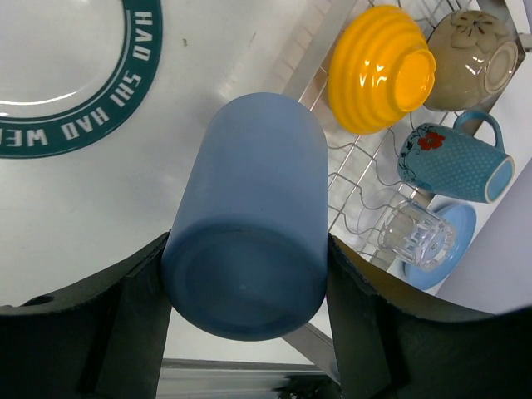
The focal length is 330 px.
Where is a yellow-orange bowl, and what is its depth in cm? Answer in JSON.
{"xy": [383, 64], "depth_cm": 29.1}
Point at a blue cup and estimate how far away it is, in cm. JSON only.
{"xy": [244, 257], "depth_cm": 11.0}
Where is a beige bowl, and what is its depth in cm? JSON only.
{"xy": [474, 49], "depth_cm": 33.0}
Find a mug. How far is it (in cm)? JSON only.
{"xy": [444, 161], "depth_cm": 37.0}
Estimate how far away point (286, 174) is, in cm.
12.6
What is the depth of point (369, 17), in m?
0.301
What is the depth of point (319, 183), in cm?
14.0
